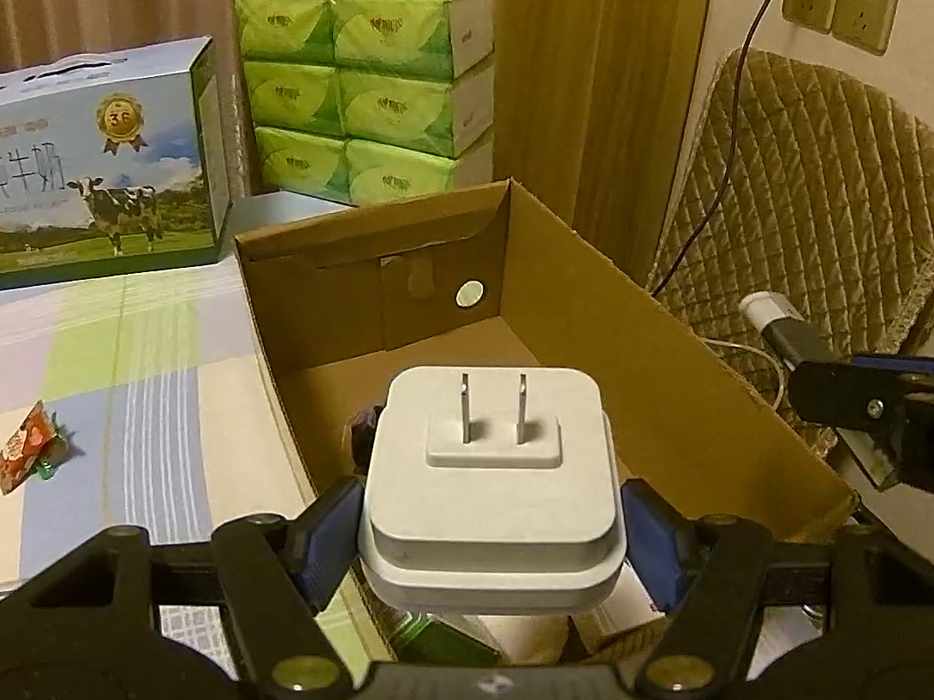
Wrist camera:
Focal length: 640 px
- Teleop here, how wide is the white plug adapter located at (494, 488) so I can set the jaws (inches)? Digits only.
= 2.1
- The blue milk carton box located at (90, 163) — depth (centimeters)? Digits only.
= 48.5
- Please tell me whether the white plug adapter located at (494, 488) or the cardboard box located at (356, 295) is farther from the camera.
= cardboard box
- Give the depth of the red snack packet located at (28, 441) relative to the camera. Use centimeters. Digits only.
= 36.4
